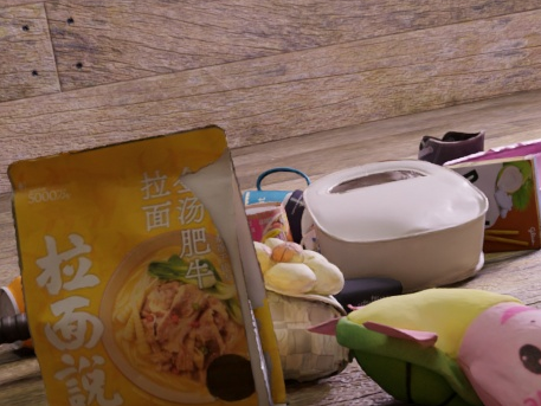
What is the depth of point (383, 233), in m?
1.12
